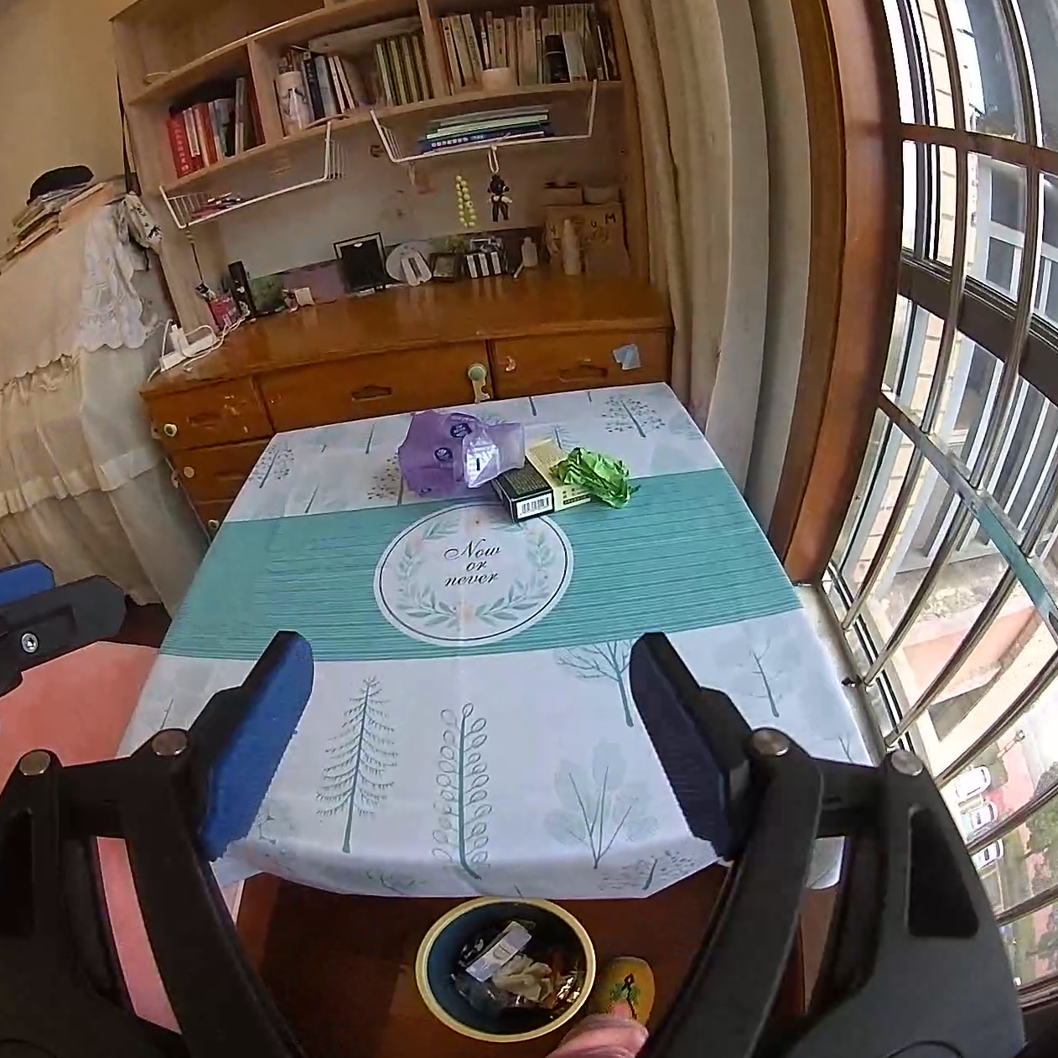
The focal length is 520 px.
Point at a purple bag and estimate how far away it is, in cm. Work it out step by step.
Pixel: (451, 454)
Opposite edges: (398, 451), (523, 460)
Size in the image = √((523 − 398)² + (460 − 451)²) = 125 px
Physical size ≈ 15.3 cm
Distance = focal length × physical size ÷ size in the image = 520 × 15.3 ÷ 125 = 63.6 cm
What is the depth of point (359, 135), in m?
1.081
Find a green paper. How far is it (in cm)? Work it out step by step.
Pixel: (604, 477)
Opposite edges: (565, 458), (634, 493)
Size in the image = √((634 − 565)² + (493 − 458)²) = 77 px
Physical size ≈ 8.7 cm
Distance = focal length × physical size ÷ size in the image = 520 × 8.7 ÷ 77 = 58.8 cm
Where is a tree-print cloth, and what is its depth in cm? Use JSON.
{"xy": [469, 745], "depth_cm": 38.2}
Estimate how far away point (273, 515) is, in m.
0.683
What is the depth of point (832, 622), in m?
0.764
